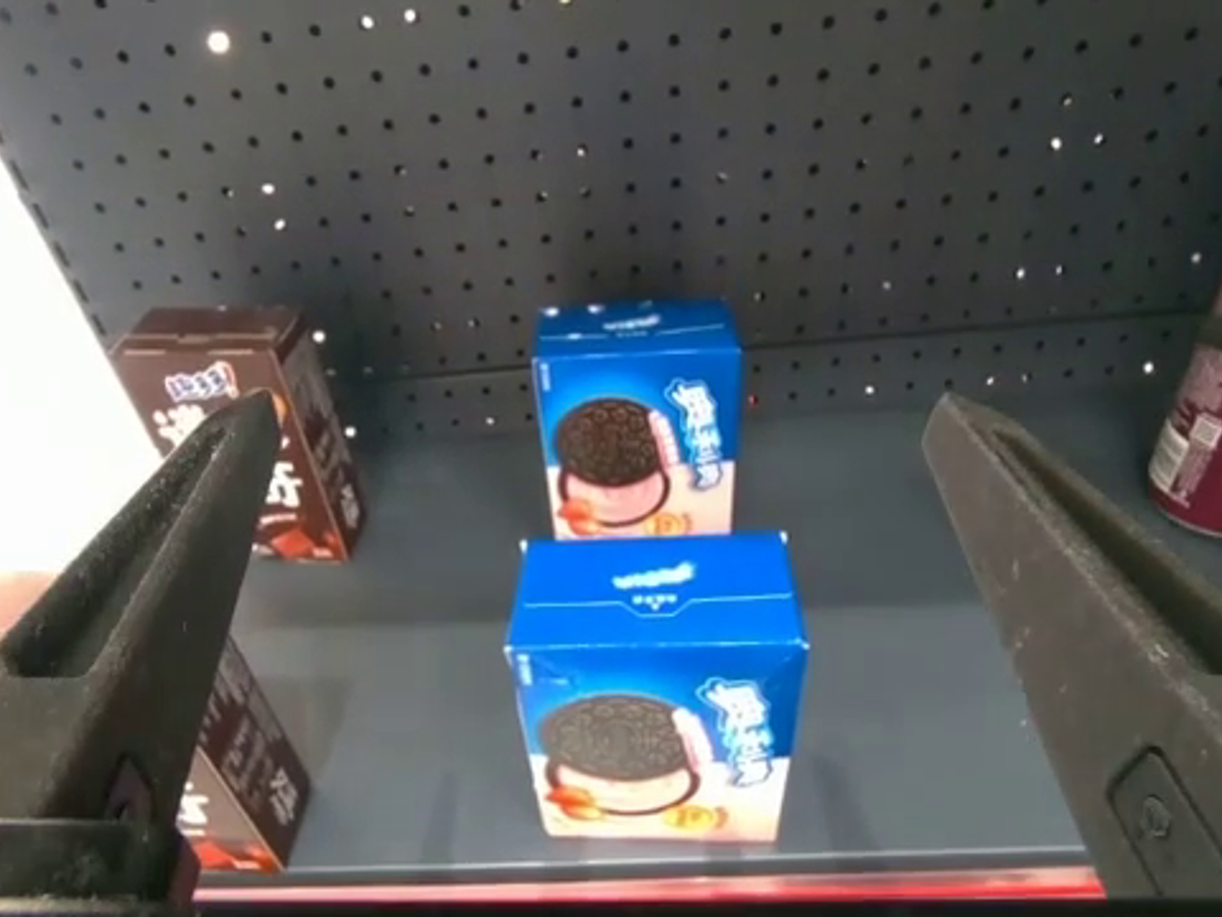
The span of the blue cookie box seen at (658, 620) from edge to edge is 9.1 cm.
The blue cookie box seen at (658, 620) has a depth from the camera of 26.4 cm.
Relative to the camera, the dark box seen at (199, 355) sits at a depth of 42.5 cm.
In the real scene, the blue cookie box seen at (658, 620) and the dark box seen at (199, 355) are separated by 28.6 cm, point to point.
